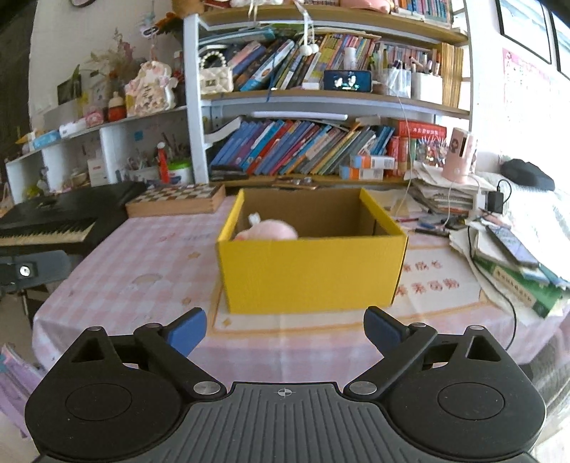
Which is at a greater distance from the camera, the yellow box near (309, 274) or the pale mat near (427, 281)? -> pale mat
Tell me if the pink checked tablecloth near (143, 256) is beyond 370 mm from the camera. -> yes
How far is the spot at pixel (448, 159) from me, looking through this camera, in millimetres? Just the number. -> 679
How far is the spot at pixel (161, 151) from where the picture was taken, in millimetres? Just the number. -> 772
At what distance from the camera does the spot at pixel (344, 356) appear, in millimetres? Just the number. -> 320
